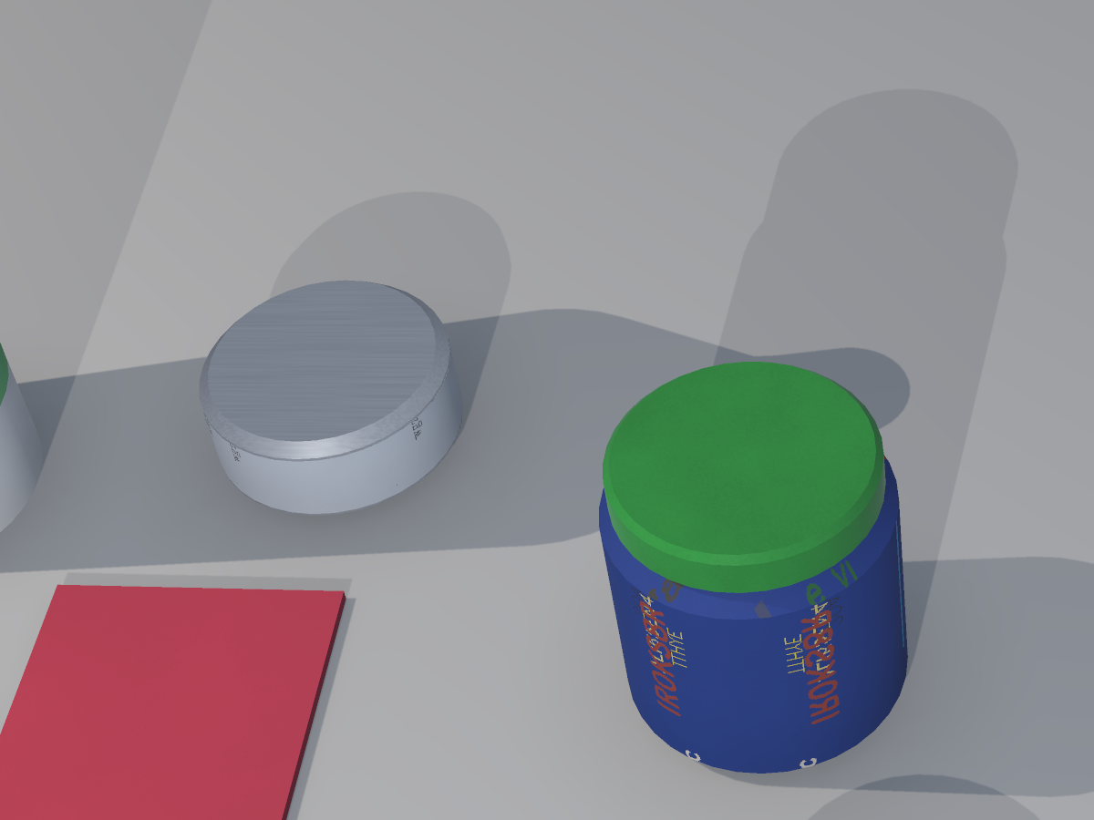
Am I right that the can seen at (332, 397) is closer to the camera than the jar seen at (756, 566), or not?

nope

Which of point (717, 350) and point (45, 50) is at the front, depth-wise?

point (717, 350)

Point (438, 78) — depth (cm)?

94.7 cm

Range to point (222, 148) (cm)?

93.5 cm

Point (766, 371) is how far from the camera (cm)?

66.7 cm

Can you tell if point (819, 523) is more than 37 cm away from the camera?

yep

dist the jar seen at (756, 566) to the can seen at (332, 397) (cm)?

20.2 cm

